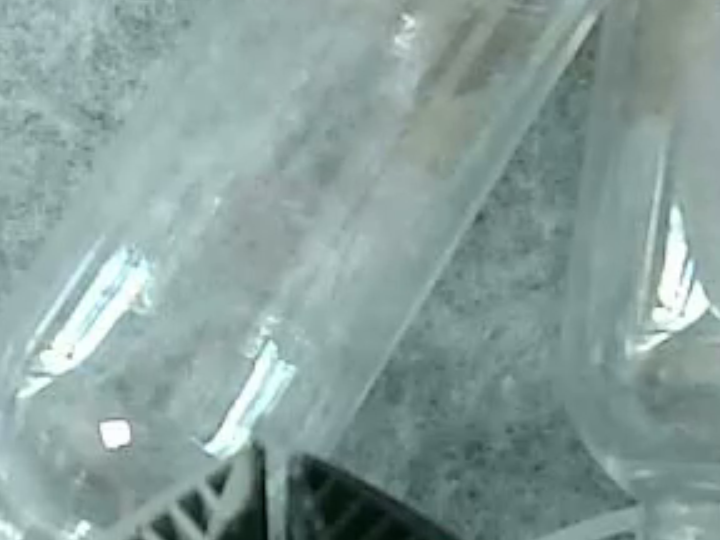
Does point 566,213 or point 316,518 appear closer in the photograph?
point 316,518

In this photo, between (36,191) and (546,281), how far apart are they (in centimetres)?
8.0

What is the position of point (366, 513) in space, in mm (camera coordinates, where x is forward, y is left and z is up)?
(120, -1, -26)

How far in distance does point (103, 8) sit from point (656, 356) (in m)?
0.106

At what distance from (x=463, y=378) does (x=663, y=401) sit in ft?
0.110

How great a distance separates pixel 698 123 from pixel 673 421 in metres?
0.040

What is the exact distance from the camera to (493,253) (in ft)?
0.569

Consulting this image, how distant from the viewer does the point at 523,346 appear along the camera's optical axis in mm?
167

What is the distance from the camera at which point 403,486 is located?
0.533ft

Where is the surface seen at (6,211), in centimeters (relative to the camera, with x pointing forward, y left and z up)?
(17.7, 5.4, 0.9)

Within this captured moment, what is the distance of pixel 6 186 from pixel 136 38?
1.26 inches

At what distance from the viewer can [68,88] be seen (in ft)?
0.604

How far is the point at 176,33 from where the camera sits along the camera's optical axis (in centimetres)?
18.8

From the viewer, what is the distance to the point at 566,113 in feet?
0.603

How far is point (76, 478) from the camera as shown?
0.153 m

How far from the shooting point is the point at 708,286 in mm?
144

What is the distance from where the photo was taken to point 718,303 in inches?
5.65

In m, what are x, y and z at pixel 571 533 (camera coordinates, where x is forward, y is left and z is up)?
(0.156, -0.030, -0.037)

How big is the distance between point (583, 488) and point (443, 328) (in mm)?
31
